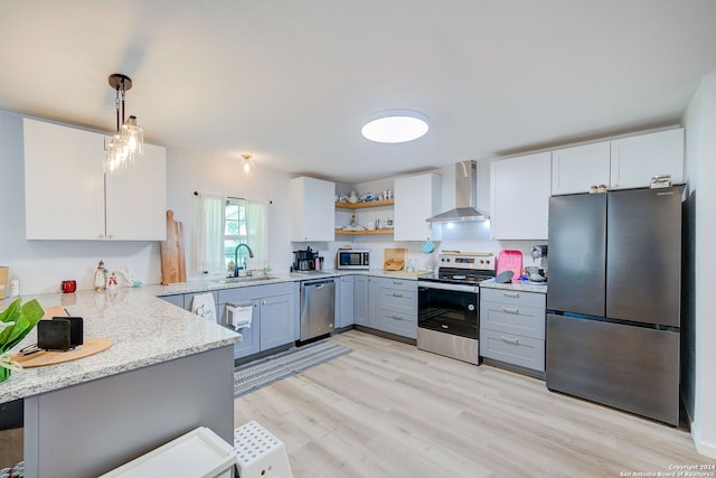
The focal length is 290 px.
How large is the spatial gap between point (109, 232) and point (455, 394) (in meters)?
3.36

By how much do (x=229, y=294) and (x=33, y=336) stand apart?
5.52 ft

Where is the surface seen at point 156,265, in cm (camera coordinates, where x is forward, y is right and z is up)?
(312, -214, -28)

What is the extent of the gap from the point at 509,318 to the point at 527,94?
205cm

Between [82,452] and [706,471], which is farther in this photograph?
[706,471]

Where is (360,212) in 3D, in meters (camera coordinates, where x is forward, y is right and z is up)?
(5.19, 0.05, 0.47)

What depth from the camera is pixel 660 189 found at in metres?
2.18

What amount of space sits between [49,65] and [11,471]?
2.06 meters

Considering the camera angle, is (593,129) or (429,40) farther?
(593,129)

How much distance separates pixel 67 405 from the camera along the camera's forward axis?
3.13 ft

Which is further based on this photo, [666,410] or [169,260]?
[169,260]

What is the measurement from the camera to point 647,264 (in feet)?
7.28

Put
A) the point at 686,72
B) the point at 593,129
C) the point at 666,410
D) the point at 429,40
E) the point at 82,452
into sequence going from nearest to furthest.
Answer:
the point at 82,452
the point at 429,40
the point at 686,72
the point at 666,410
the point at 593,129

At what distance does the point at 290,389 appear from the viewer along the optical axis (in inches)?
105

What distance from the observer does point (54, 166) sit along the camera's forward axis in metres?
2.33

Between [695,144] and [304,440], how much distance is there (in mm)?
3398

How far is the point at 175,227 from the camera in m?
3.20

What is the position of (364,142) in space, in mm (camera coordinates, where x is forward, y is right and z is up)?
(3076, 64, 1007)

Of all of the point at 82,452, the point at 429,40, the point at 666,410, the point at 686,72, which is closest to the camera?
the point at 82,452

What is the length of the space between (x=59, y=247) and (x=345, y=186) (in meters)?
3.70

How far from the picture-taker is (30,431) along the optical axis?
90 centimetres

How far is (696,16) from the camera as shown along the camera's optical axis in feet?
4.48

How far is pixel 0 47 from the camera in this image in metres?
1.56
